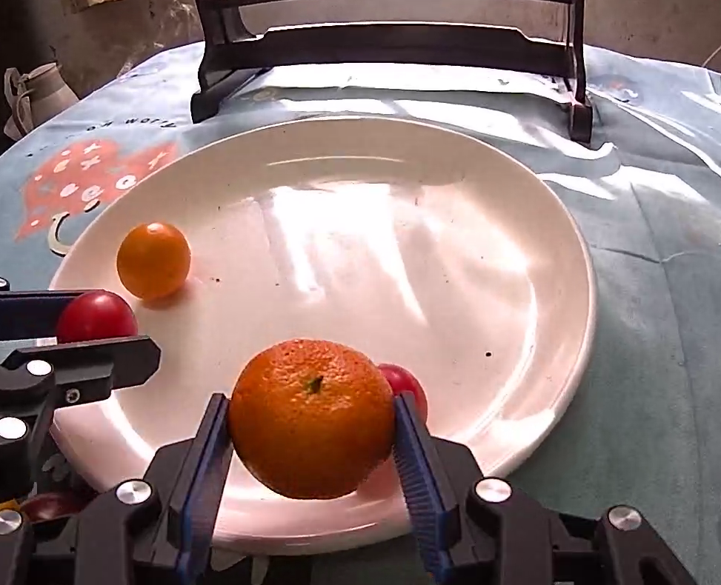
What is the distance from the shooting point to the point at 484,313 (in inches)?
7.71

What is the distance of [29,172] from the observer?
337 mm

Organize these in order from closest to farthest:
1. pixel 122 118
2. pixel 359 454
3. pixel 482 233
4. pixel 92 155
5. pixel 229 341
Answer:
pixel 359 454
pixel 229 341
pixel 482 233
pixel 92 155
pixel 122 118

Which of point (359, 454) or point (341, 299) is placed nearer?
point (359, 454)

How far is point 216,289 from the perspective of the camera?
222mm

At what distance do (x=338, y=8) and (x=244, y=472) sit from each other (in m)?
1.037

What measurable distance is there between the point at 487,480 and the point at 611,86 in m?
0.465

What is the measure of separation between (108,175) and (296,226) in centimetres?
19.7

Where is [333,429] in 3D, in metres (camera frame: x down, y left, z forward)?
(0.031, 0.006, 0.101)

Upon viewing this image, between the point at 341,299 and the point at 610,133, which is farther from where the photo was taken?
the point at 610,133

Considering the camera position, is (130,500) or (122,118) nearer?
(130,500)

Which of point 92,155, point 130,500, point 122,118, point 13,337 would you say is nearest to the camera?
point 130,500

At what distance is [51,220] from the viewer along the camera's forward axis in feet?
0.951

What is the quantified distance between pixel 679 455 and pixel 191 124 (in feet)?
1.441

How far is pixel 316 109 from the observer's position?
0.355 m

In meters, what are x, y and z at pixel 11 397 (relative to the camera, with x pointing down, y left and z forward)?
(0.025, 0.082, 0.082)

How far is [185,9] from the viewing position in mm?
888

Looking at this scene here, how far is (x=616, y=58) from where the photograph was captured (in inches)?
16.70

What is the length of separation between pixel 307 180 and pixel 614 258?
18.8 centimetres

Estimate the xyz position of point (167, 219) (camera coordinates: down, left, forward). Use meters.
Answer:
(-0.045, 0.116, 0.257)

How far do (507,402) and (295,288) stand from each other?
113mm

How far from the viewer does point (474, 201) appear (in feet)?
0.804

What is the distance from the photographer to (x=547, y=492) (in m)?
0.141
